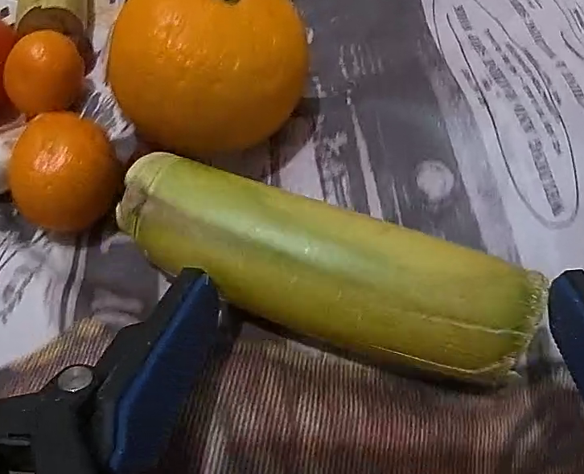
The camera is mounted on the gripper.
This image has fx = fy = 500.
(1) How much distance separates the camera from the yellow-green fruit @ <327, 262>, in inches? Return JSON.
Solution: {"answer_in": 4.5}
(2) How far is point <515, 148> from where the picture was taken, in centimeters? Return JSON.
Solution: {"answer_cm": 15.5}
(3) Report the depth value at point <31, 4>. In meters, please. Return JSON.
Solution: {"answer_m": 0.172}
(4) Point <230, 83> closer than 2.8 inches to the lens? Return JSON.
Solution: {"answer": false}
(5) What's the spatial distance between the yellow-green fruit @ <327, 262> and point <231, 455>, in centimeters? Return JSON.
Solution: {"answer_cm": 5.1}
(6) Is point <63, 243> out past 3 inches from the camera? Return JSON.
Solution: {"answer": true}
